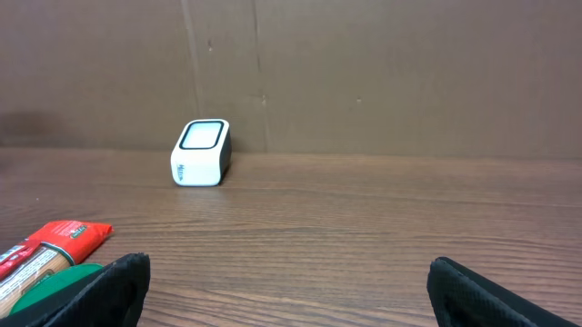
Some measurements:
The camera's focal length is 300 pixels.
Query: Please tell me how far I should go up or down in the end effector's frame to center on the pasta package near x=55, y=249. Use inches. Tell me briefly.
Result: It's 6 inches down.
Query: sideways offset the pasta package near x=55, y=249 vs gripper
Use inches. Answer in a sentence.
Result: The arm's lateral step to align the jaws with the pasta package near x=55, y=249 is 11 inches to the left.
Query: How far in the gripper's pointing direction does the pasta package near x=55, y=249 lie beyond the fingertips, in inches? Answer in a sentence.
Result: The along-axis distance from the fingertips to the pasta package near x=55, y=249 works out to 8 inches.
